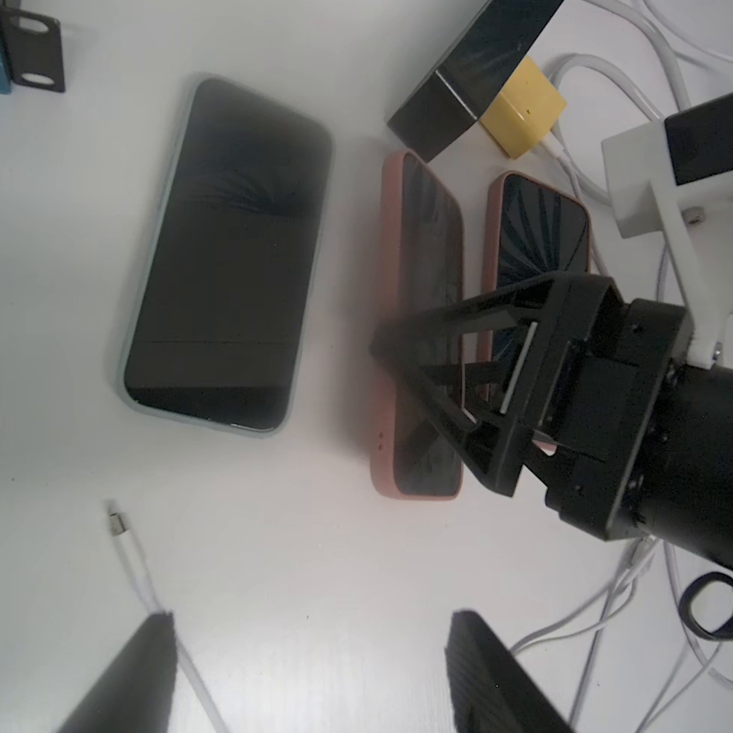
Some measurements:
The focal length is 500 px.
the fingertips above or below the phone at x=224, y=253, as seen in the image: Below.
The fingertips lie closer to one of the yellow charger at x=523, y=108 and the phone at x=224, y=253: the phone.
